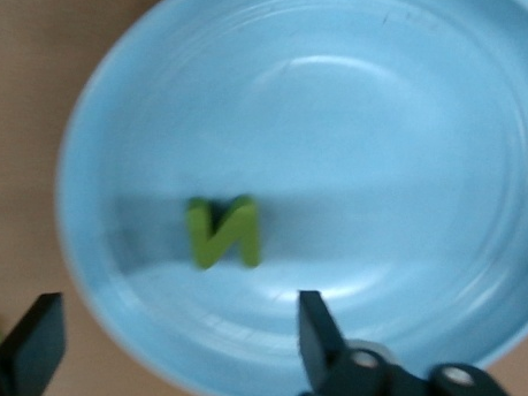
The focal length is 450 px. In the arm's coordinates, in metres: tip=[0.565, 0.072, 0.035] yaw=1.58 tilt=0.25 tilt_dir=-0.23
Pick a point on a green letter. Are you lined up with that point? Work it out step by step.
Green letter: pixel (238, 226)
Where the gripper would land: (188, 249)
Gap right in the image: about 0.021 m
Gap up in the image: about 0.017 m
Image right, in the arm's axes = (cos(yaw), sin(yaw)) = (cos(1.58), sin(1.58)) = (-0.009, 1.000)
Image up, in the arm's axes = (-sin(yaw), cos(yaw)) = (-1.000, -0.009)
Move = gap right * image right + gap up * image up = 0.021 * (-0.009, 1.000) + 0.017 * (-1.000, -0.009) = (-0.017, 0.021) m
Goal = tip + move = (0.565, 0.072) + (-0.017, 0.021) = (0.548, 0.093) m
Length of the move = sqrt((-0.017)^2 + 0.021^2) = 0.027 m
Lined up (within 0.02 m)? 0.027 >= 0.02, so no
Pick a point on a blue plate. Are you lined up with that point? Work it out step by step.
Blue plate: pixel (374, 86)
Where the gripper would land: (188, 249)
Gap right in the image: about 0.072 m
Gap up in the image: about 0.073 m
Image right, in the arm's axes = (cos(yaw), sin(yaw)) = (cos(1.58), sin(1.58)) = (-0.009, 1.000)
Image up, in the arm's axes = (-sin(yaw), cos(yaw)) = (-1.000, -0.009)
Move = gap right * image right + gap up * image up = 0.072 * (-0.009, 1.000) + 0.073 * (-1.000, -0.009) = (-0.074, 0.071) m
Goal = tip + move = (0.565, 0.072) + (-0.074, 0.071) = (0.491, 0.143) m
Length of the move = sqrt((-0.074)^2 + 0.071^2) = 0.103 m
Lined up (within 0.02 m)? 0.103 >= 0.02, so no
